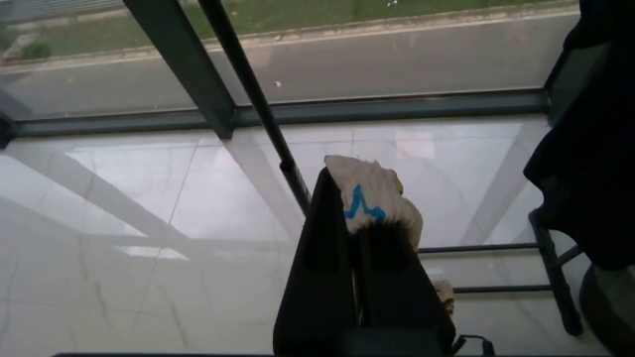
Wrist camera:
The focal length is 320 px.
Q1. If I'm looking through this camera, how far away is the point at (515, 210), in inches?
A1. I'd say 53 inches.

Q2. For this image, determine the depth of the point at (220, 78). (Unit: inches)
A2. Its depth is about 60 inches.

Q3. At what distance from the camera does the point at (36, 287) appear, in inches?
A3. It's about 57 inches away.

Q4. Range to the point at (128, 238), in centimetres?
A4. Roughly 150 centimetres.

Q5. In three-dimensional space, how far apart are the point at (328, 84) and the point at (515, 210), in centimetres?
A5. approx 100 centimetres

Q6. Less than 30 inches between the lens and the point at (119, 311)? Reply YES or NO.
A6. NO

